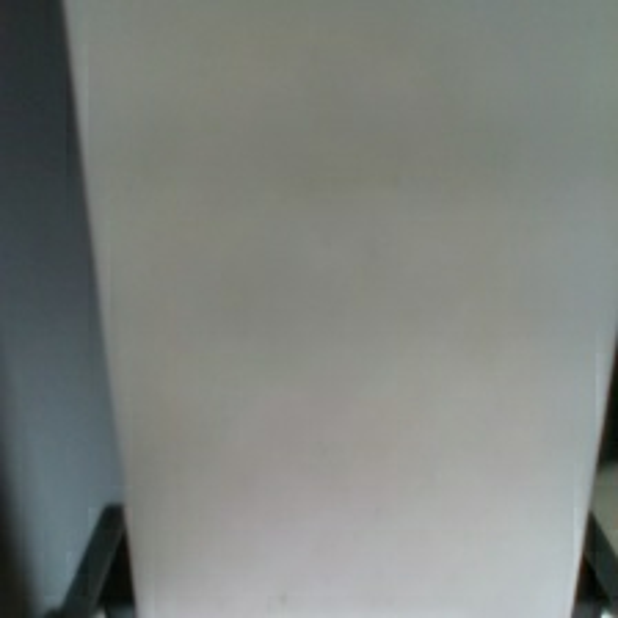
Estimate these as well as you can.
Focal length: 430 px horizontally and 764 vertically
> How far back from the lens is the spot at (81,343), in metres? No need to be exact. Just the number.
0.17
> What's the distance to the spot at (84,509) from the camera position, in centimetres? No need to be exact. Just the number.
19
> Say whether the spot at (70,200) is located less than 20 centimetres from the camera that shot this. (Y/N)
Y
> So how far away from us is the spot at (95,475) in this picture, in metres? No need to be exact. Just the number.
0.19
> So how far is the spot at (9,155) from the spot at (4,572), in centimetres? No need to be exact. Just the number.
11
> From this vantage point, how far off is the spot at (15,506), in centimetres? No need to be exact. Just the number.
19
